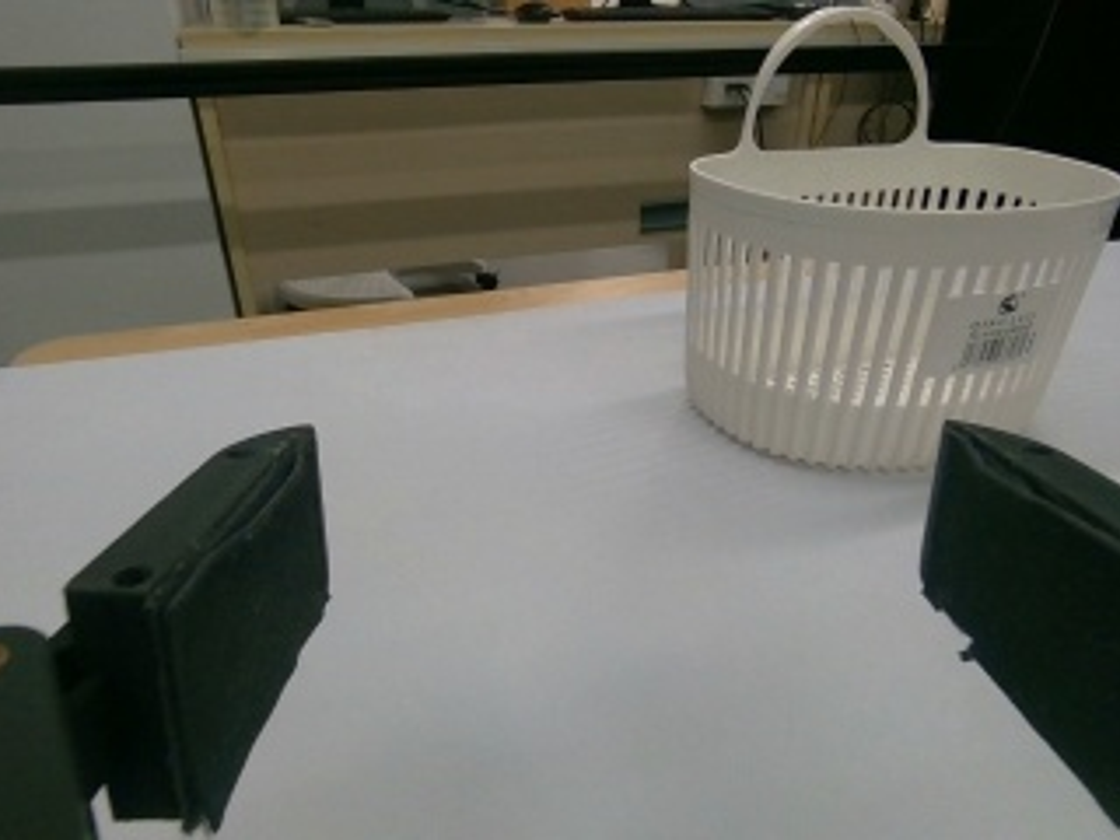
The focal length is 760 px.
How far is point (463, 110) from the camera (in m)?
1.360
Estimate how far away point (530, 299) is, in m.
0.517
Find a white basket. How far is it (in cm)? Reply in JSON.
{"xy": [894, 260], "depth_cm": 24.2}
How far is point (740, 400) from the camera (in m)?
0.298
